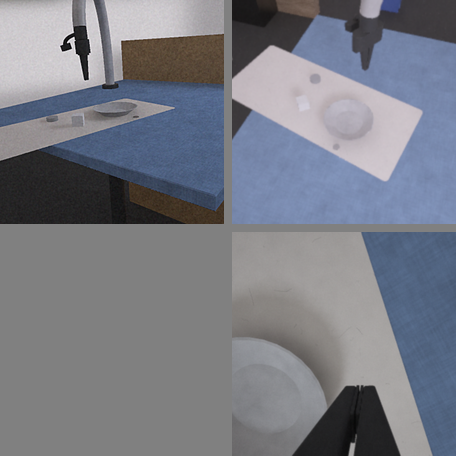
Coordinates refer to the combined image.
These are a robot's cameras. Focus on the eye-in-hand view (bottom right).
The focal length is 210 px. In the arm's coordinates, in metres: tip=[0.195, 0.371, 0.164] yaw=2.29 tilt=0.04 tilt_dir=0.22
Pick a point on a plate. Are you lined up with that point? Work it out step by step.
Plate: at (250, 398)
Going straight down, the gripper lands at: (369, 347)
Gap right in the picture: about -0.138 m
Gap up in the picture: about -0.059 m
Picture right, in the arm's axes = (cos(yaw), sin(yaw)) = (cos(2.29), sin(2.29)) = (-0.659, 0.752)
Picture up, in the arm's axes = (-sin(yaw), cos(yaw)) = (-0.752, -0.659)
Move = gap right * picture right + gap up * picture up = -0.138 * (-0.659, 0.752) + (-0.059) * (-0.752, -0.659) = (0.135, -0.065) m
Goal = tip + move = (0.195, 0.371) + (0.135, -0.065) = (0.330, 0.306) m
Length of the move = sqrt(0.135^2 + (-0.065)^2) = 0.150 m
Lined up (within 0.02 m)? 0.150 >= 0.02, so no
